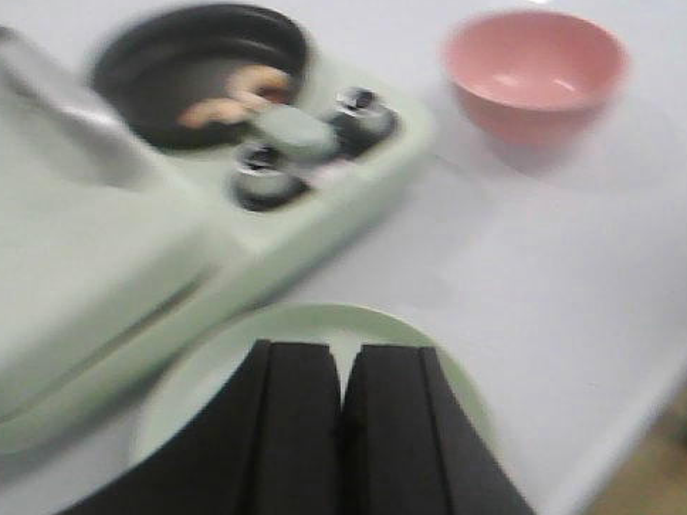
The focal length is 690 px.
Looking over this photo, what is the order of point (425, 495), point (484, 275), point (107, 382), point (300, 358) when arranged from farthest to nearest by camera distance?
point (484, 275), point (107, 382), point (300, 358), point (425, 495)

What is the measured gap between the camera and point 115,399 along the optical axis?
406 mm

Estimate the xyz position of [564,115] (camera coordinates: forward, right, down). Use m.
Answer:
(0.461, 0.147, -0.094)

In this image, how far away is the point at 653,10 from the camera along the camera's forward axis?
667 mm

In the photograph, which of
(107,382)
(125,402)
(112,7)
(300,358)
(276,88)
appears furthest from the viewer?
(112,7)

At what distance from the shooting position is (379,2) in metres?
0.72

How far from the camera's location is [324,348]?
114 millimetres

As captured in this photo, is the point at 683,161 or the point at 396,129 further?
the point at 683,161

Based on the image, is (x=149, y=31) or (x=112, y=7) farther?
(x=112, y=7)

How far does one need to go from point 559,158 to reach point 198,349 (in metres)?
0.31

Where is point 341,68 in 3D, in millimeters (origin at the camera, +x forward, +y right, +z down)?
(526, -2, -144)

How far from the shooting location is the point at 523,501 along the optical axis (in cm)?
7.9

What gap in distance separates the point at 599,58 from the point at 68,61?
1.587 ft

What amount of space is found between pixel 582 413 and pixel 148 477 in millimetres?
342

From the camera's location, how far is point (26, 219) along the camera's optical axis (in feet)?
1.18

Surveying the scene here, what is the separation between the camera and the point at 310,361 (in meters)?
0.11

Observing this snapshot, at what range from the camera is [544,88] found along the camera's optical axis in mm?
554

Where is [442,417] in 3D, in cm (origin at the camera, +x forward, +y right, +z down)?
(9.4, 1.3, 2.2)

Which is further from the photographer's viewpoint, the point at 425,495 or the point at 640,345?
the point at 640,345

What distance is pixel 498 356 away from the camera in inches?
16.03

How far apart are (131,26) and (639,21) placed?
0.46 metres

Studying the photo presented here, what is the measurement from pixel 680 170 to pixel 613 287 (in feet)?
0.44

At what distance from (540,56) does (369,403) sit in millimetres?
522
